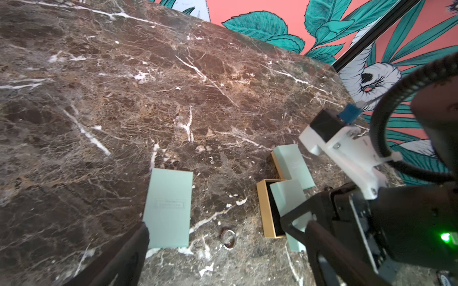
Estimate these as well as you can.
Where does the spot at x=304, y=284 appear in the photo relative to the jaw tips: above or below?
The spot at x=304, y=284 appears below the jaw tips in the photo.
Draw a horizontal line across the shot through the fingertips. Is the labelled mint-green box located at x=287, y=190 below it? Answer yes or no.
No.
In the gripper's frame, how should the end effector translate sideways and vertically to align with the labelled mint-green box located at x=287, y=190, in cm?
In the gripper's frame, pointing the fingers straight at the labelled mint-green box located at x=287, y=190 calls for a shift of 9.3 centimetres right and 8.5 centimetres down.
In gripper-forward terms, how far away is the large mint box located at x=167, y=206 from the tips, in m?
About 0.071 metres along the axis.
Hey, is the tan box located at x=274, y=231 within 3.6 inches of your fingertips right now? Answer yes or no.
no
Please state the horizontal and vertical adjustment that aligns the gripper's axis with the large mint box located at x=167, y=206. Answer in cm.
The sideways and vertical offset from the gripper's axis to the large mint box located at x=167, y=206 is 6.6 centimetres left and 6.1 centimetres down.
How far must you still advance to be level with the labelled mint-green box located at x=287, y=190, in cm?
The labelled mint-green box located at x=287, y=190 is 12.0 centimetres ahead.
